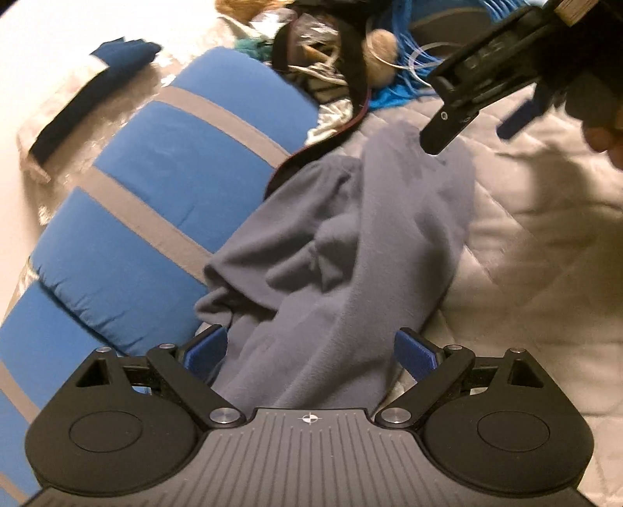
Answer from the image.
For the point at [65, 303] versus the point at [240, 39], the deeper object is the point at [240, 39].
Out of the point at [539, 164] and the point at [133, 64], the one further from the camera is the point at [133, 64].
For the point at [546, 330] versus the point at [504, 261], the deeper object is the point at [504, 261].
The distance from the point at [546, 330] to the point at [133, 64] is 0.740 metres.
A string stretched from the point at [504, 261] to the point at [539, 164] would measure 0.103 metres.
